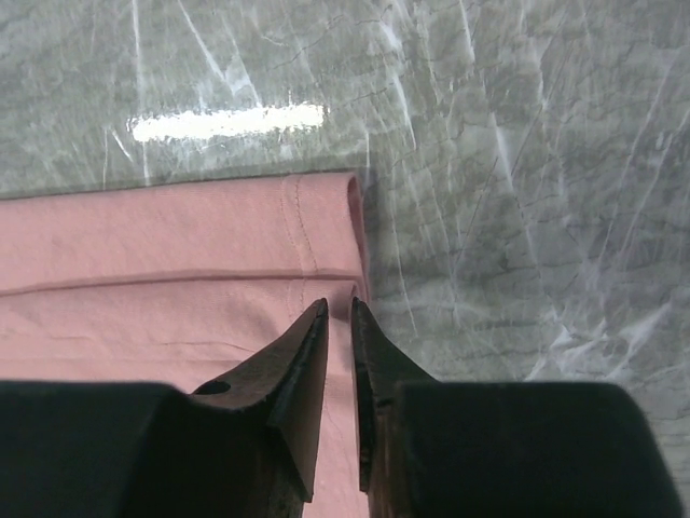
Input: With pixel (x=285, y=270) as zero, what's the depth of pixel (x=29, y=375)? No need to be exact.
Output: 7 centimetres
Input: depth of pixel (x=409, y=57)
No need to be exact.
Output: 14 centimetres
Input: How far off is pixel (x=292, y=360) from pixel (x=612, y=350)? No need to be exact.
Output: 13 centimetres
Input: How far back from the lens is pixel (x=569, y=422)? No need to be exact.
Output: 3 centimetres
Input: If I'm looking through this camera, how far away is pixel (x=106, y=58)? No need to be exact.
Output: 16 centimetres
Input: Is pixel (x=612, y=350) nearer than 10 centimetres to the camera or not? Reply YES or NO.
Output: NO
Input: distance from camera to pixel (x=292, y=360)? No need to be exact.
Output: 9 centimetres
